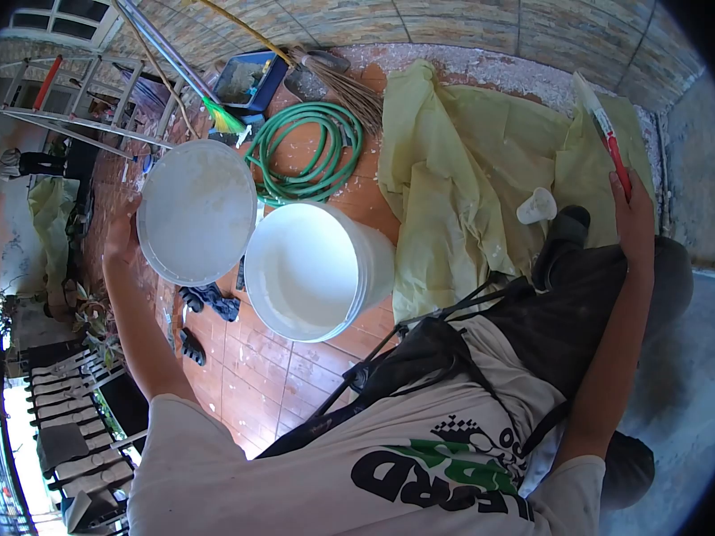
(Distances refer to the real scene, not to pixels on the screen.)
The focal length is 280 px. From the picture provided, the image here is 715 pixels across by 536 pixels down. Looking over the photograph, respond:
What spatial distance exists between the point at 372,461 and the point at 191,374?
1640mm

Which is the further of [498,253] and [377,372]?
[498,253]

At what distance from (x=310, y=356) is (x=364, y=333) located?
9.98 inches

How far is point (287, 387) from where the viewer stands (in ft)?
3.42

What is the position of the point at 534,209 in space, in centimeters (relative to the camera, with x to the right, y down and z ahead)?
(47.9, -16.2, 61.8)

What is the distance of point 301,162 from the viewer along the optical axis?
39.43 inches

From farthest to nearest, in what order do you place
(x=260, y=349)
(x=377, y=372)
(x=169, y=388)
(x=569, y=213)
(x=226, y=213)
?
1. (x=260, y=349)
2. (x=569, y=213)
3. (x=226, y=213)
4. (x=377, y=372)
5. (x=169, y=388)

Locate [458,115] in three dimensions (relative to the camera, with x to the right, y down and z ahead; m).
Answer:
(0.333, -0.494, 0.748)

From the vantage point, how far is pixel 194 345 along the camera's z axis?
125.9 centimetres

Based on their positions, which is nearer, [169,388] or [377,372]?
[169,388]

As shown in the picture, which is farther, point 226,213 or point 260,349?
point 260,349

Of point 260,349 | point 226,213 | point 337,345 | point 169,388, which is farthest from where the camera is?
point 260,349

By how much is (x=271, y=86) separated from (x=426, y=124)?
76.1 cm

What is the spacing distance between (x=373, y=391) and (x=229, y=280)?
1021 millimetres

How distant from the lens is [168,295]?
50.30 inches

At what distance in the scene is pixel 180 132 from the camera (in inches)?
50.48

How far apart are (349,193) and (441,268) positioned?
403 mm

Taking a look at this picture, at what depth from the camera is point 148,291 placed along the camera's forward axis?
4.554 feet

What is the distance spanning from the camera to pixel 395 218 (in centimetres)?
86.5

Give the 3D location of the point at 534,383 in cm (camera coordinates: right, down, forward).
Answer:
(24.6, 15.4, 29.3)

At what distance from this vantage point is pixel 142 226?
0.36 m

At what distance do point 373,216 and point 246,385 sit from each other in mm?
959

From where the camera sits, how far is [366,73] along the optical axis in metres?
0.88
